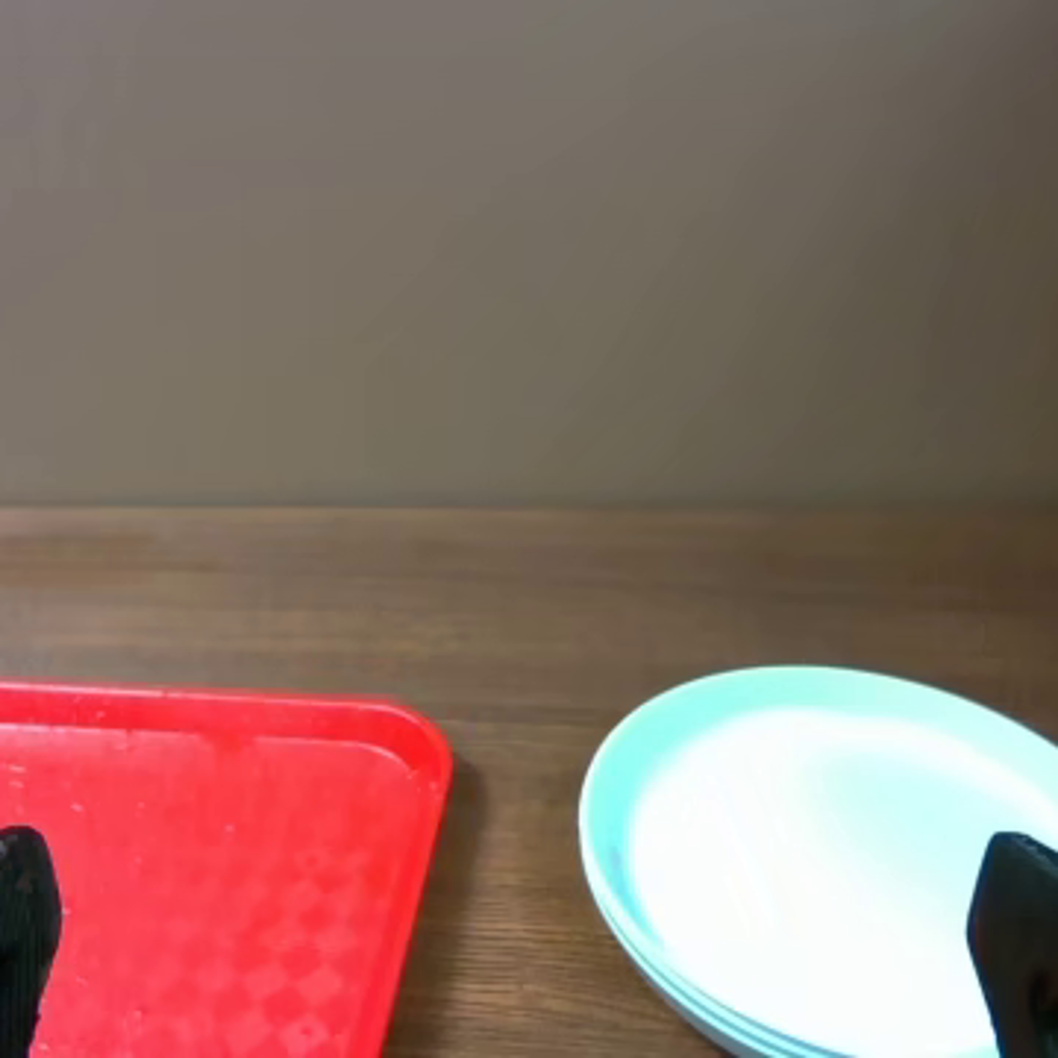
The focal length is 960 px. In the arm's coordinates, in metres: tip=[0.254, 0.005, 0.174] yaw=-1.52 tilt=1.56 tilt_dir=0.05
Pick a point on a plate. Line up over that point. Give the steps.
Plate: at (800, 792)
Going straight down, the gripper lands: below the image
Offset right in the image ≈ 0.105 m
Offset up in the image ≈ 0.216 m
Image right, in the arm's axes = (cos(yaw), sin(yaw)) = (cos(-1.52), sin(-1.52)) = (0.051, -0.999)
Image up, in the arm's axes = (-sin(yaw), cos(yaw)) = (0.999, 0.051)
Move = offset right × image right + offset up × image up = 0.105 × (0.051, -0.999) + 0.216 × (0.999, 0.051) = (0.221, -0.094) m
New position = tip + move = (0.254, 0.005) + (0.221, -0.094) = (0.475, -0.089) m
Length of the move = √(0.221² + (-0.094)²) = 0.240 m
Already lined up (within 0.02 m)? 0.240 ≥ 0.02, so no
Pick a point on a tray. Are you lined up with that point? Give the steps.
Tray: at (233, 809)
Going straight down, the gripper lands: below the image
Offset right in the image ≈ -0.115 m
Offset up in the image ≈ 0.218 m
Image right, in the arm's axes = (cos(yaw), sin(yaw)) = (cos(-1.52), sin(-1.52)) = (0.051, -0.999)
Image up, in the arm's axes = (-sin(yaw), cos(yaw)) = (0.999, 0.051)
Move = offset right × image right + offset up × image up = -0.115 × (0.051, -0.999) + 0.218 × (0.999, 0.051) = (0.212, 0.126) m
New position = tip + move = (0.254, 0.005) + (0.212, 0.126) = (0.466, 0.131) m
Length of the move = √(0.212² + 0.126²) = 0.247 m
Lined up (within 0.02 m)? 0.247 ≥ 0.02, so no
